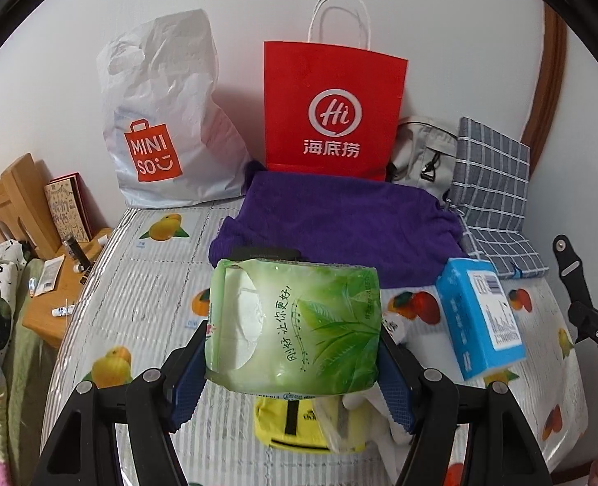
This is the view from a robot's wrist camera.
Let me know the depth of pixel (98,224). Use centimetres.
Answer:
about 62.3 centimetres
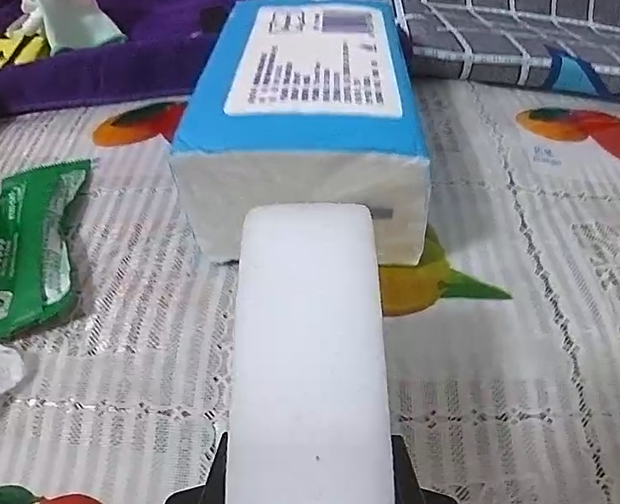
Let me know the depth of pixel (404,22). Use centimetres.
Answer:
about 32.2 centimetres
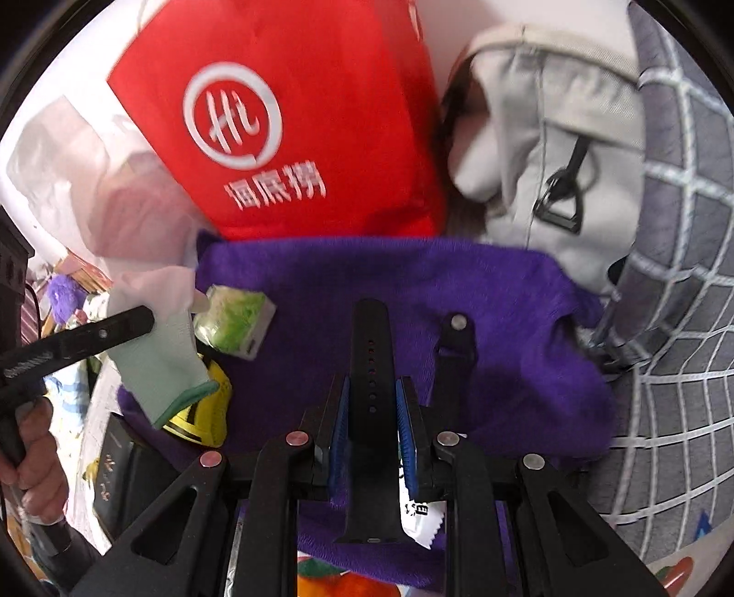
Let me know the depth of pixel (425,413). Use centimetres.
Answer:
about 9.7 centimetres
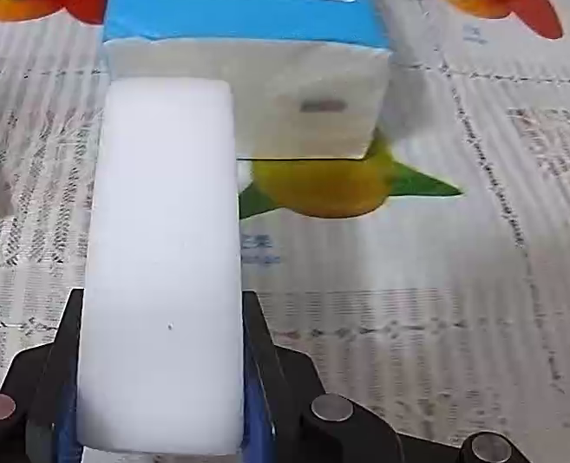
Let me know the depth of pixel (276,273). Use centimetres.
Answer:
about 16.9 centimetres
